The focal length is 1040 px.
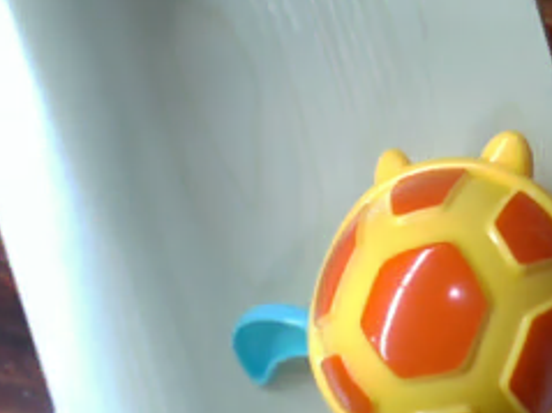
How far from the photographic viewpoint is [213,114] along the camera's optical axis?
0.29m

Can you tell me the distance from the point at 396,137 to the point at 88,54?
90 mm

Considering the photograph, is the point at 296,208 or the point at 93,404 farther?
the point at 93,404

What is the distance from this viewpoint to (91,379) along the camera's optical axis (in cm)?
30.5

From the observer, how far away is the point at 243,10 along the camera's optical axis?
281 mm

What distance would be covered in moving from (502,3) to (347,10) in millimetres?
41

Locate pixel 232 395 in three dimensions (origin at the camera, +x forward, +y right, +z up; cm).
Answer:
(29.1, -1.2, -5.2)

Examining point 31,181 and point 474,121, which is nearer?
point 474,121

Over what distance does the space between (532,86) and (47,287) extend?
0.485 feet

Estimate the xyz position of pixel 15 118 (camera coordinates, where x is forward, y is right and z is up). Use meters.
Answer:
(0.306, -0.073, 0.025)

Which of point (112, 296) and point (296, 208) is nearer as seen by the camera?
point (296, 208)

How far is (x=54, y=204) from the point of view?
0.30 m

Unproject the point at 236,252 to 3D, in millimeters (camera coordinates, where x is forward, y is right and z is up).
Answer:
(287, -11, -13)

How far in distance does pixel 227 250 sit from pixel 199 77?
4.8 cm

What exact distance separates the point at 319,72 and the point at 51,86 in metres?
0.08

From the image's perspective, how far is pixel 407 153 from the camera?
0.27 meters

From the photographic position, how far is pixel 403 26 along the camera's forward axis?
0.27 meters

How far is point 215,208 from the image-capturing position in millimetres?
288

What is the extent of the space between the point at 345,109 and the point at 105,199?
0.242ft

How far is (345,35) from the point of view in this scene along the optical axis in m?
0.27

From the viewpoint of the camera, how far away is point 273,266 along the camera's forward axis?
284 mm
